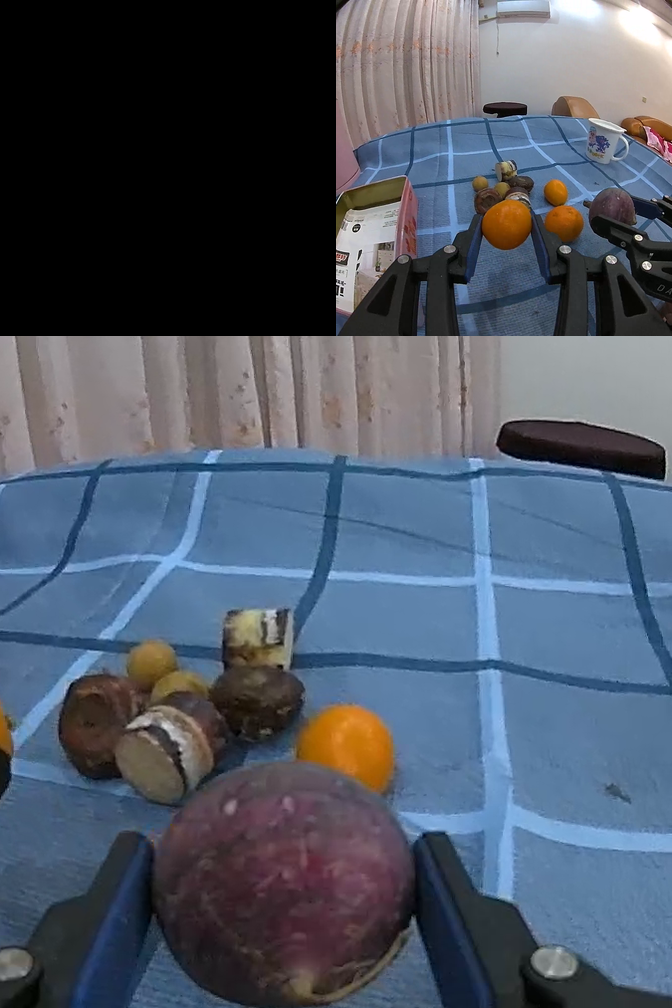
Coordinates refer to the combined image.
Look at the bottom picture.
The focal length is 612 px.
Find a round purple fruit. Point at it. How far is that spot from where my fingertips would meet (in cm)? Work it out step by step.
Where the fingertips would meet: pixel (284, 862), depth: about 12.9 cm
Round purple fruit: pixel (286, 895), depth: about 9.3 cm
Ahead = object depth - fingertip depth = 9.3 - 12.9 = -3.6 cm
Right of the fingertips: about 0.0 cm
Down from the fingertips: about -0.4 cm
Distance = sqrt(ahead^2 + right^2 + down^2) = sqrt((-3.6)^2 + 0.0^2 + (-0.4)^2) = 3.6 cm
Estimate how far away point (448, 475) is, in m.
0.41
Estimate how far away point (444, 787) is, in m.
0.22
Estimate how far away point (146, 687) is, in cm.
28.4
